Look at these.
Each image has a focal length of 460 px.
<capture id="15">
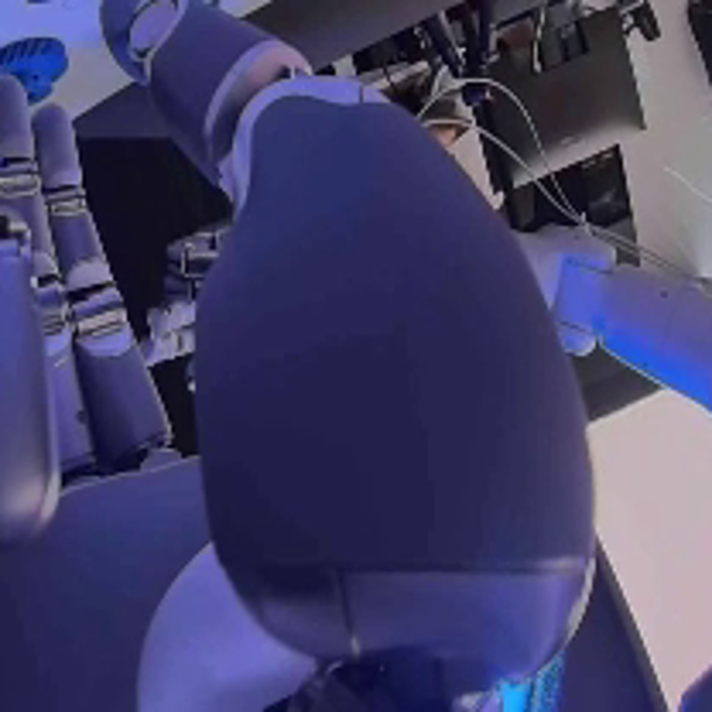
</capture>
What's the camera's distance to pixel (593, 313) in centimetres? 53.7cm
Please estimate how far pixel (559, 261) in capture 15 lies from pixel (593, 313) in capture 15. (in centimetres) 6.5cm
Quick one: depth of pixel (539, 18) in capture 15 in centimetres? 132.6cm
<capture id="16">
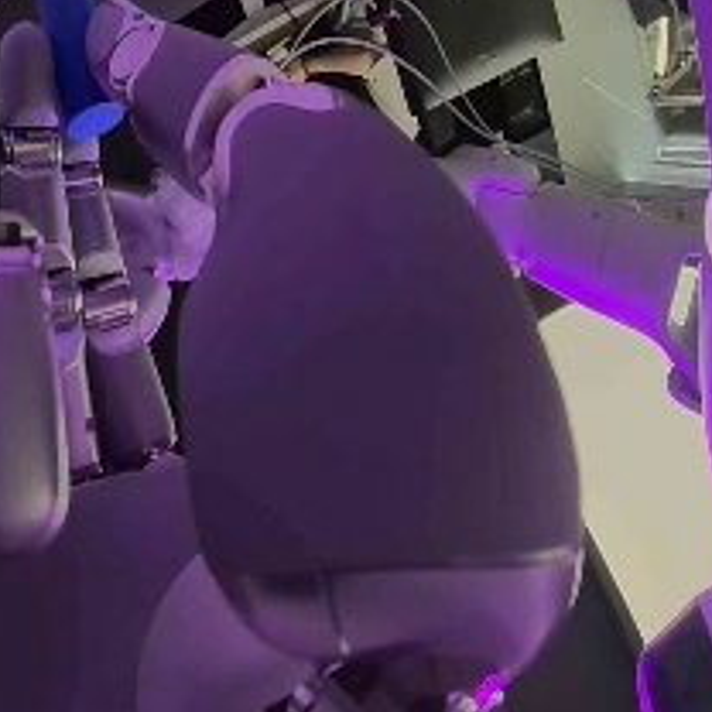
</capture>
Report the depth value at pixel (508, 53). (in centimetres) 138.2cm
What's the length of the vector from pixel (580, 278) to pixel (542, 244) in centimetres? 4.7cm
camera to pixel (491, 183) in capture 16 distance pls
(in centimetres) 46.1cm
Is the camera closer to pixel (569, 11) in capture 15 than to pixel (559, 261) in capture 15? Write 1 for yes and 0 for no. 0
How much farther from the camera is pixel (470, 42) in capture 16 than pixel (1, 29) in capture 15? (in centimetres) 119.7cm
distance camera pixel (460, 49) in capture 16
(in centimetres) 135.7cm
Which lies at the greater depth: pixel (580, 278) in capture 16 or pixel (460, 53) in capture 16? pixel (460, 53) in capture 16
